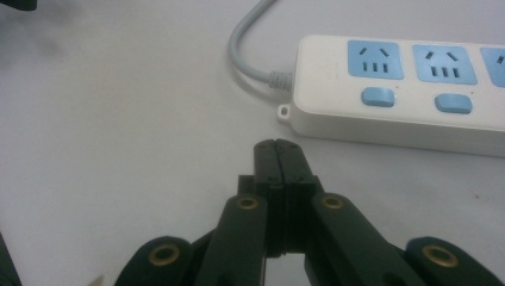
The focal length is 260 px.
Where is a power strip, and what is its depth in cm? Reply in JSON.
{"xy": [398, 92], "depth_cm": 15.5}
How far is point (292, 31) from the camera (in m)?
0.229
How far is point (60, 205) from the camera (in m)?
0.165
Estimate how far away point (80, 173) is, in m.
0.175
